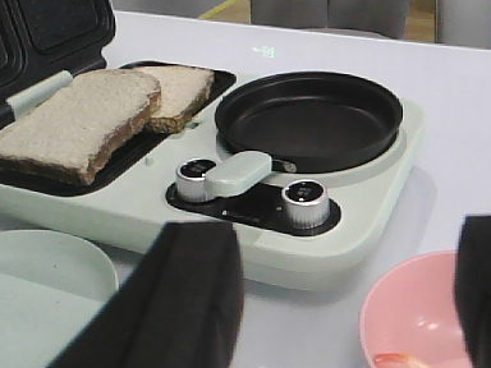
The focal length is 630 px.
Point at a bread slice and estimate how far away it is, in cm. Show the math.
Location: (69, 136)
Edge pixels: (23, 173), (155, 78)
Size in the image = sqrt((155 - 23)^2 + (173 - 78)^2) = 163 px
Actual size ≈ 13.3 cm
Depth = focal length * actual size / size in the image = 630 * 13.3 / 163 = 51.4 cm
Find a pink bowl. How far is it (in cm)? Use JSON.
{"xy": [407, 312], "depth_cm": 38.7}
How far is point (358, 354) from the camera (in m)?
0.405
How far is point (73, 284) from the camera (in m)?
0.456
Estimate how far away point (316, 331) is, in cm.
42.3
